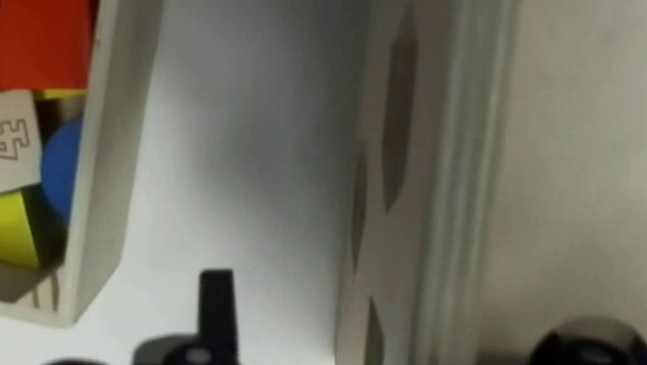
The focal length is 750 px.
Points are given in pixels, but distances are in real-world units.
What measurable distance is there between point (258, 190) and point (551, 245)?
0.128 metres

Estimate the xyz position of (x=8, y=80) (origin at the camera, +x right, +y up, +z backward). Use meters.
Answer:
(-0.085, 0.028, -0.194)

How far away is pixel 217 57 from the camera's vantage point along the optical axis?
0.788 ft

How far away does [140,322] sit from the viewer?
0.844ft

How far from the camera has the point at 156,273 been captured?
9.99 inches

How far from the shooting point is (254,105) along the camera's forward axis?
9.61 inches

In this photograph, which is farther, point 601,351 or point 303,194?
point 303,194

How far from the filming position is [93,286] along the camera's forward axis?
8.44 inches

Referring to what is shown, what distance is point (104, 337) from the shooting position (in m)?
0.258

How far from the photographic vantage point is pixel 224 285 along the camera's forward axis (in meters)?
0.152

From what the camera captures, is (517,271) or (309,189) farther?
(309,189)

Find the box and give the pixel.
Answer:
[624,118]

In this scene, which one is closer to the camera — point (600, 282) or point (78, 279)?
point (600, 282)

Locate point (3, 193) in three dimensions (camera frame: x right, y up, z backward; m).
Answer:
(-0.097, -0.003, -0.216)

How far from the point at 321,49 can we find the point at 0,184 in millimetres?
108

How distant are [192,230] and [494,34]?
0.158 m

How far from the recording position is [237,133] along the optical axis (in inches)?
9.67

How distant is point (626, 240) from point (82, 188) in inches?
4.86
